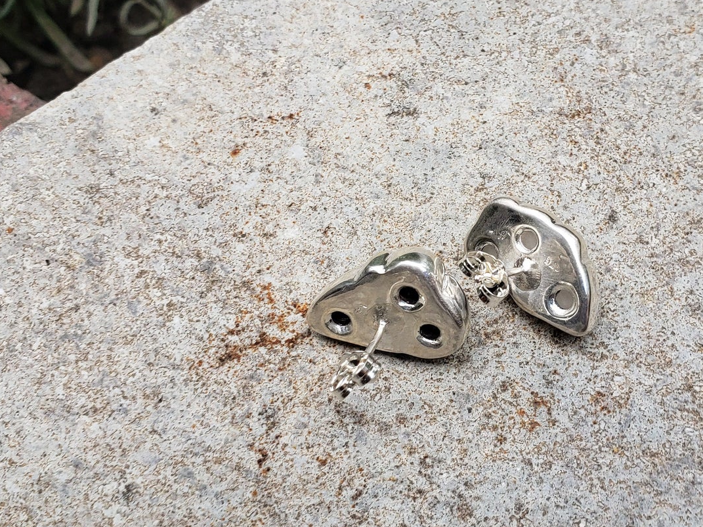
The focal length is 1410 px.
Query: Please estimate how far pixel (269,490) lies from pixel (425,331).
A. 1.4 in
B. 0.4 in
C. 0.7 in
Result: A
Query: So how far away from us is the second silver stud earring near (392,314) in this picture?
A. 13.7 in
B. 8.8 in
Result: B
Query: Between pixel (247,123) and the second silver stud earring near (392,314), what's the distance?
A. 0.9 in
B. 0.4 in
C. 2.0 in
D. 0.2 in
Result: C
Query: Guess how far pixel (269,490) is from the lens.
A. 8.6 in
B. 15.3 in
Result: A
Query: I want to know how far pixel (247,123) is from the camera.
A. 3.5 in
B. 5.9 in
C. 9.9 in
Result: C
